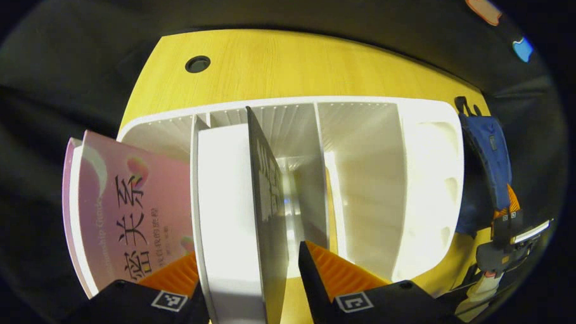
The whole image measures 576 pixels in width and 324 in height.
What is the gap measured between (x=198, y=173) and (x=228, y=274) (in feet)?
0.192

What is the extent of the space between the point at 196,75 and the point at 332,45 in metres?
0.300

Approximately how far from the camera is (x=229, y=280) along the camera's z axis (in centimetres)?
8.0

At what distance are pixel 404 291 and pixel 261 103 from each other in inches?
6.58

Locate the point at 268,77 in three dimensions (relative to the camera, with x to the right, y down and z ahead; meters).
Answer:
(-0.032, -0.175, 0.337)

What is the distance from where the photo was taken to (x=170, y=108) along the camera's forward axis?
306mm

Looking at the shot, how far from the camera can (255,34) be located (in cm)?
35.7

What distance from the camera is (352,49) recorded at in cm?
38.3

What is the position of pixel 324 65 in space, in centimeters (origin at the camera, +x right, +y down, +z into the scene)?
(7.8, -21.5, 35.7)

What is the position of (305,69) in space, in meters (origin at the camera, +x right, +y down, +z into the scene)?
(0.038, -0.199, 0.349)

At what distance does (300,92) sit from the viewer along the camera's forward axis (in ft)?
1.126

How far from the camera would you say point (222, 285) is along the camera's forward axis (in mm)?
79

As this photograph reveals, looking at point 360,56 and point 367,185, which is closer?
point 367,185

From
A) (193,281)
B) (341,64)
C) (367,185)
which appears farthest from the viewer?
(341,64)

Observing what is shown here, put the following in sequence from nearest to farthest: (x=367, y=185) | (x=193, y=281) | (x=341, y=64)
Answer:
(x=193, y=281) → (x=367, y=185) → (x=341, y=64)

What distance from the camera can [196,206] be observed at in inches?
3.42

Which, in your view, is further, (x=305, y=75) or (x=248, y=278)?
(x=305, y=75)

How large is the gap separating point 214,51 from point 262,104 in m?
0.300

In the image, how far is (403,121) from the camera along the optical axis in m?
0.179

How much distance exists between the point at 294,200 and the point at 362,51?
40.2 centimetres

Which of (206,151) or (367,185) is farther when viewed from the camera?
(367,185)

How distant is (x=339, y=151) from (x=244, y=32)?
0.351 meters

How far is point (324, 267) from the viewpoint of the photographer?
4.06 inches
